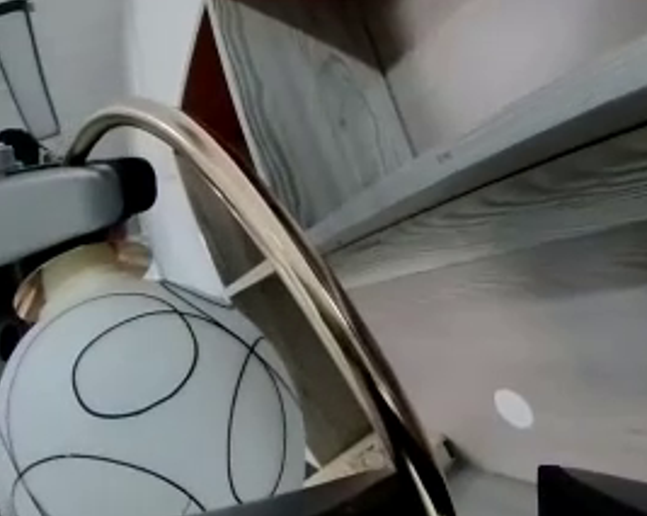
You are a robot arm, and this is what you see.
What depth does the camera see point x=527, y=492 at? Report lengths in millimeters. 309 mm
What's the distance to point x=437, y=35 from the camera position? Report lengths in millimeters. 244 mm
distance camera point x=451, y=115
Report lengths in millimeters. 256 mm
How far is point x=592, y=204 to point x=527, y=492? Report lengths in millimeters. 329 mm
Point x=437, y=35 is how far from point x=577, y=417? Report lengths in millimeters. 331 mm
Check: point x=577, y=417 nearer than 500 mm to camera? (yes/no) yes
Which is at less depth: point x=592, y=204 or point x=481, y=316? point x=592, y=204
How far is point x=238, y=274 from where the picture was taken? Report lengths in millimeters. 545 mm
